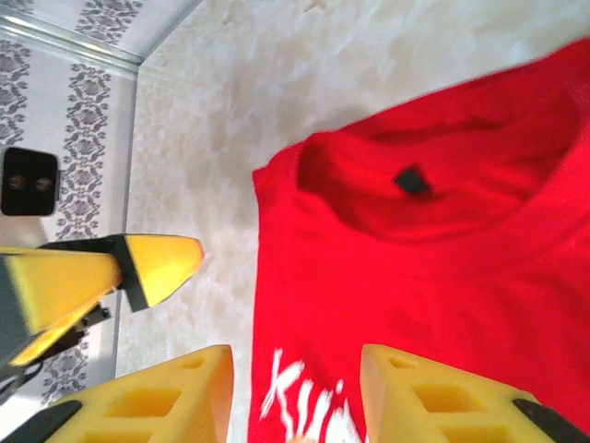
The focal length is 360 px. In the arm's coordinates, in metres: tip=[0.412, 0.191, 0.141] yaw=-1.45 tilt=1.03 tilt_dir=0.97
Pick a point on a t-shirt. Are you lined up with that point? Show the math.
T-shirt: pixel (425, 226)
Going straight down, the gripper lands at: (484, 326)
Error right in the picture ≈ -0.024 m
Error up in the picture ≈ 0.048 m
Picture right, in the arm's axes = (cos(yaw), sin(yaw)) = (cos(-1.45), sin(-1.45)) = (0.121, -0.993)
Picture up, in the arm's axes = (-sin(yaw), cos(yaw)) = (0.993, 0.121)
Move = error right × picture right + error up × picture up = -0.024 × (0.121, -0.993) + 0.048 × (0.993, 0.121) = (0.045, 0.030) m
New position = tip + move = (0.412, 0.191) + (0.045, 0.030) = (0.457, 0.221) m
Distance to move = √(0.045² + 0.030²) = 0.054 m
Lined up (within 0.02 m)? 0.054 ≥ 0.02, so no
